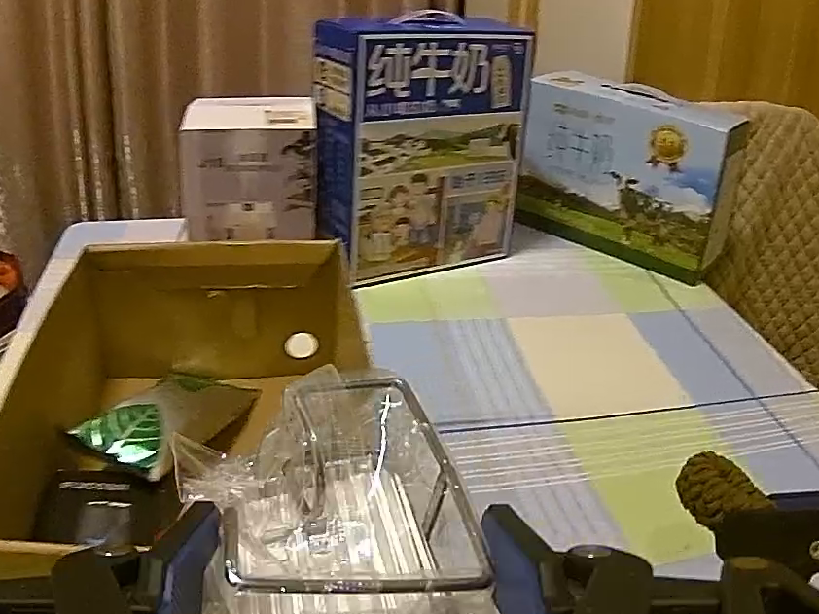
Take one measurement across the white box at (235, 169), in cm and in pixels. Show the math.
Physical size ≈ 13.8 cm
Endpoints: (179, 169), (315, 169)
Apparent size = 315 - 179 = 136 px
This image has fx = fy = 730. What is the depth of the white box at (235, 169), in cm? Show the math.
Distance from the camera = focal length × physical size / apparent size = 730 × 13.8 / 136 = 74.1 cm
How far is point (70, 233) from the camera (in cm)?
89.4
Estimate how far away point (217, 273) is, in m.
0.583
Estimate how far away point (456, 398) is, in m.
0.631
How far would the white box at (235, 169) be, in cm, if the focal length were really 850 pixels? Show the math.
Distance from the camera = focal length × physical size / apparent size = 850 × 13.8 / 136 = 86.2 cm
